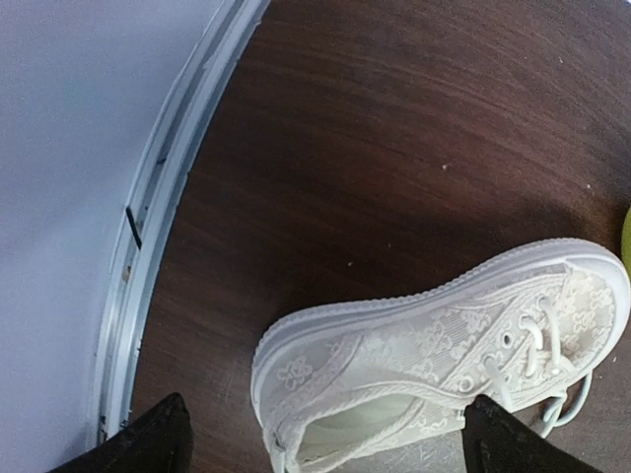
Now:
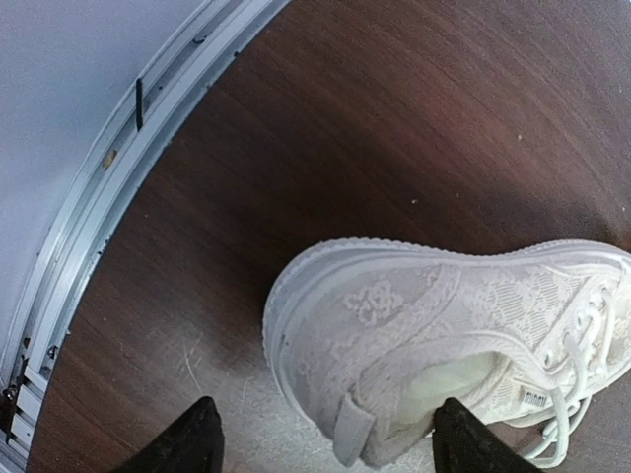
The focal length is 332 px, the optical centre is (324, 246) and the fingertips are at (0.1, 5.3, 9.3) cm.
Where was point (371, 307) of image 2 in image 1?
[292, 377]
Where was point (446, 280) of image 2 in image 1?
[345, 347]
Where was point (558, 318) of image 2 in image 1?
[470, 349]
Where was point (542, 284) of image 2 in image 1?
[447, 325]
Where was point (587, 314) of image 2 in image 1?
[521, 329]
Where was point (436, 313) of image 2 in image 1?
[335, 376]
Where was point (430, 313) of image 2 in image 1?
[330, 377]
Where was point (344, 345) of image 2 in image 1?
[273, 406]
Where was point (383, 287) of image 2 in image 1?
[300, 360]
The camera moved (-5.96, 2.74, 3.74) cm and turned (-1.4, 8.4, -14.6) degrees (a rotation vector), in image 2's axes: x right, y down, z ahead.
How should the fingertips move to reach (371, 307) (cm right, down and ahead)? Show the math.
Same point in image 1: (292, 377)
Lens distortion: small
Corrected for the turn = (292, 377) rotated by (1.4, -8.4, 14.6) degrees = (211, 353)
Parallax in x = 211 - 371 = -160 px
Pixels from centre = 211 - 324 = -113 px
Depth = (focal length * move right - pixels from centre * move ahead) / parallax = (332 * (-5.96) - (-113) * 3.74) / (-160) = (-1978.72 - (-422.62)) / (-160) = -1556.1 / (-160) = 9.7 cm
Right of the camera = (x - centre x) * depth / focal length = (371 - 324) * 9.7 / 332 = 1.4 cm
Down from the camera = (y - centre y) * depth / focal length = (307 - 246) * 9.7 / 332 = 1.8 cm
Offset = (right, down, depth) - fingertips = (1.4, 1.8, 9.7) - (0.1, 5.3, 9.3) = (1.3, -3.5, 0.4) cm
Would closing now pinch that exact spot? no
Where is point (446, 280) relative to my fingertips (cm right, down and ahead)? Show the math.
Same point in image 1: (345, 347)
Lens distortion: small
Corrected for the turn = (345, 347) rotated by (1.4, -8.4, 14.6) degrees = (272, 335)
Parallax in x = 272 - 446 = -174 px
Pixels from centre = 272 - 324 = -52 px
Depth = (focal length * move right - pixels from centre * move ahead) / parallax = (332 * (-5.96) - (-52) * 3.74) / (-174) = (-1978.72 - (-194.48)) / (-174) = -1784.24 / (-174) = 10.3 cm
Right of the camera ≈ 4.0 cm
Down from the camera ≈ 1.1 cm
Offset = (right, down, depth) - fingertips = (4.0, 1.1, 10.3) - (0.1, 5.3, 9.3) = (3.9, -4.2, 1.0) cm
Would closing now pinch that exact spot? no
